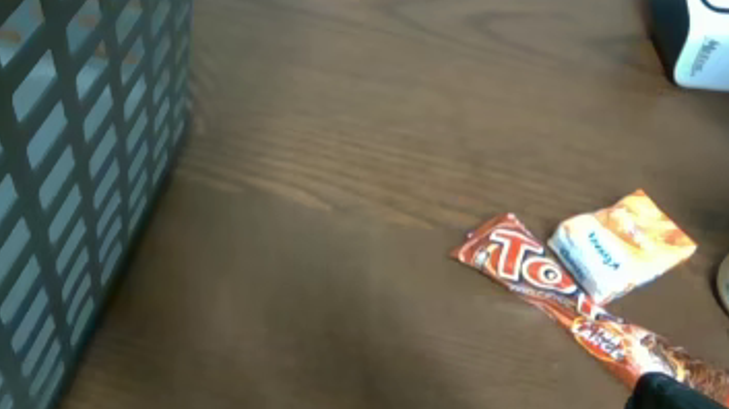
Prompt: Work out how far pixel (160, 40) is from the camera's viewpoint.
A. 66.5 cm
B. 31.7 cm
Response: B

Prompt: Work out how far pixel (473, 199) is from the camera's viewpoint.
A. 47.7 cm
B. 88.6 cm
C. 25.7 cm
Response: A

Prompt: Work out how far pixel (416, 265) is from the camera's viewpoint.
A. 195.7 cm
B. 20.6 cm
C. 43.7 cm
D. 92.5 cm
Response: C

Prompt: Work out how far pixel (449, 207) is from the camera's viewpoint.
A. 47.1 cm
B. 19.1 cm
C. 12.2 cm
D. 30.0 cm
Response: A

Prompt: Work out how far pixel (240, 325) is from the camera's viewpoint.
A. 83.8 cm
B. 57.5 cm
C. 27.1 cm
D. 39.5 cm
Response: D

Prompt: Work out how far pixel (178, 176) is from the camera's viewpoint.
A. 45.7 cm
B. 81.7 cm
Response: A

